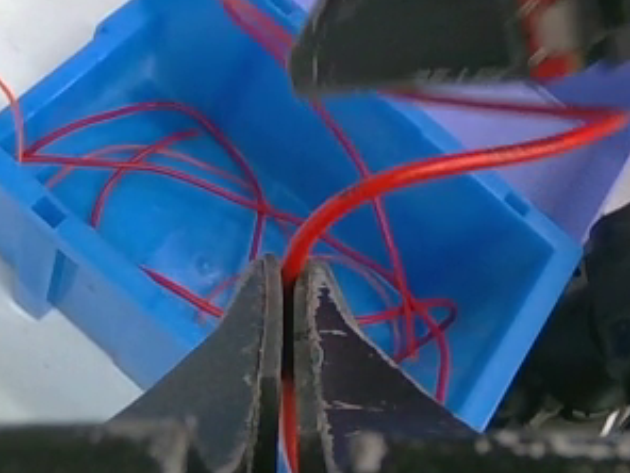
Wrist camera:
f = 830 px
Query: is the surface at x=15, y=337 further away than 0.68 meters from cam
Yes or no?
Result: no
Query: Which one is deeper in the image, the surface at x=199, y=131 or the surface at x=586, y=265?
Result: the surface at x=199, y=131
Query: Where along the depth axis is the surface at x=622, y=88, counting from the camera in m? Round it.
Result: 0.51 meters
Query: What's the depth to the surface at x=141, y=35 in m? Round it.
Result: 0.41 meters
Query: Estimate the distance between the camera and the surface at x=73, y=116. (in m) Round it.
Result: 0.40 meters
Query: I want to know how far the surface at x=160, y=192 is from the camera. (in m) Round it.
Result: 0.43 meters
